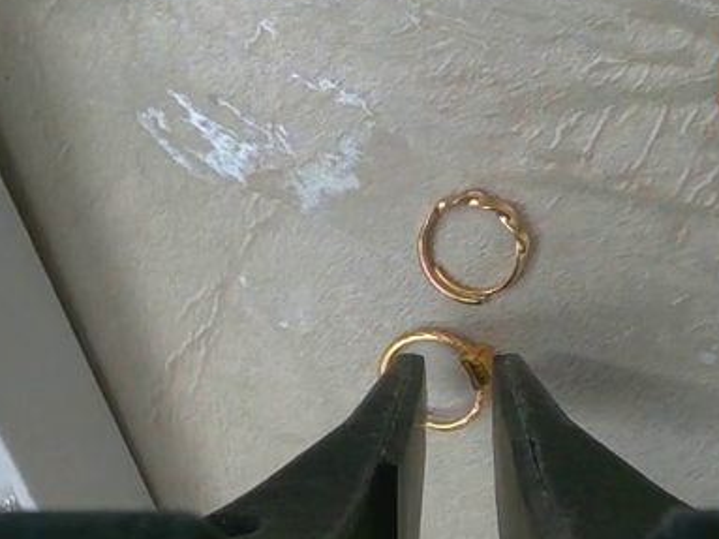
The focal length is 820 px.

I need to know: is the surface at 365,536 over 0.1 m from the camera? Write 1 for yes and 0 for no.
0
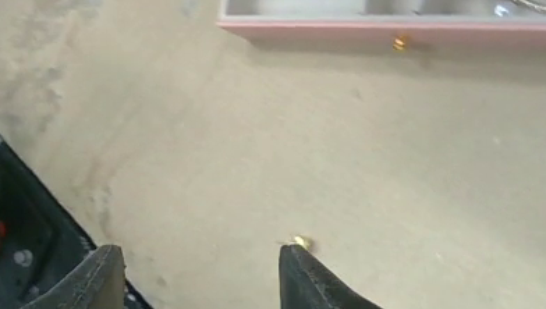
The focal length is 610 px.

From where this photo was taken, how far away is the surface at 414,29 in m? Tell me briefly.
Maybe 0.293 m.
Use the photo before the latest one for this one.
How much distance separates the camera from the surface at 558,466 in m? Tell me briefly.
The depth is 0.088 m.
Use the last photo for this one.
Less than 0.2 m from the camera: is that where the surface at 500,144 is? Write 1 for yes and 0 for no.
0
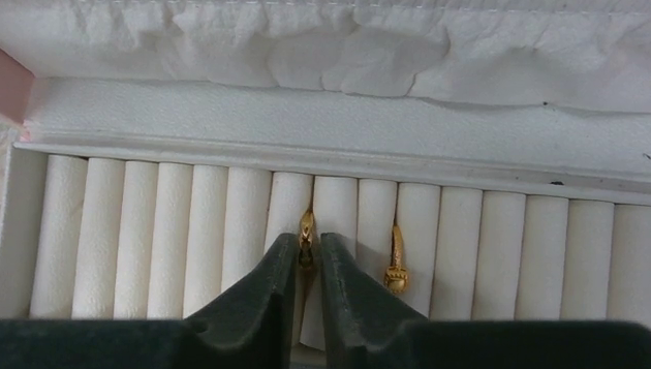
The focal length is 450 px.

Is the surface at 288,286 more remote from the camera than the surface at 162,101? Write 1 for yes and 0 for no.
0
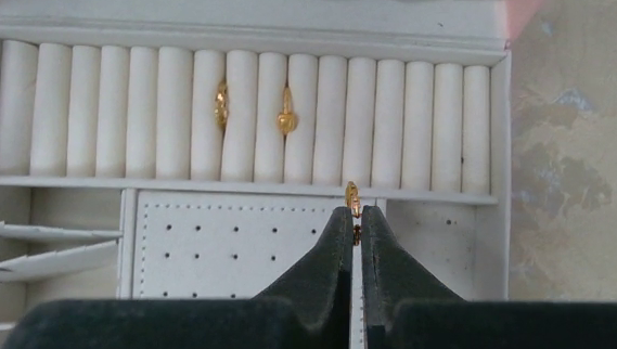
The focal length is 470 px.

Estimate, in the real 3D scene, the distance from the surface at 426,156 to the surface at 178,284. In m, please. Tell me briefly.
roughly 0.120 m
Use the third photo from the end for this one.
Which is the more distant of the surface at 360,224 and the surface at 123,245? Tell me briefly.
Probably the surface at 123,245.
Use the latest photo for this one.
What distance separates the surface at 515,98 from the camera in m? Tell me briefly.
0.271 m from the camera.
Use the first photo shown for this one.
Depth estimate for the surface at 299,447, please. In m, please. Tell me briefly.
Roughly 0.179 m from the viewpoint.
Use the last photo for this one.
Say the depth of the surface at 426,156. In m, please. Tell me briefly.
Looks like 0.206 m.
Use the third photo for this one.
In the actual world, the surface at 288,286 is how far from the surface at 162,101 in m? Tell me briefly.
It's about 0.074 m.
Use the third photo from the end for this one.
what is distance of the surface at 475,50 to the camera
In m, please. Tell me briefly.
Looks like 0.303 m.
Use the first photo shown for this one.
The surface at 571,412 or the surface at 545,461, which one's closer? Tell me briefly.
Looks like the surface at 545,461.
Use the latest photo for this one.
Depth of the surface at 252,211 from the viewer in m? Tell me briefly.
Somewhere near 0.205 m.
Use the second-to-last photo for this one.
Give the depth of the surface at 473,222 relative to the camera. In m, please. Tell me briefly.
0.142 m or so.
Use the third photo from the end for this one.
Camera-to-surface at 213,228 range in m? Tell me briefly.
It's roughly 0.373 m from the lens.
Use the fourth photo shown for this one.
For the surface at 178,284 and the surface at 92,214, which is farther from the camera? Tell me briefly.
That's the surface at 92,214.
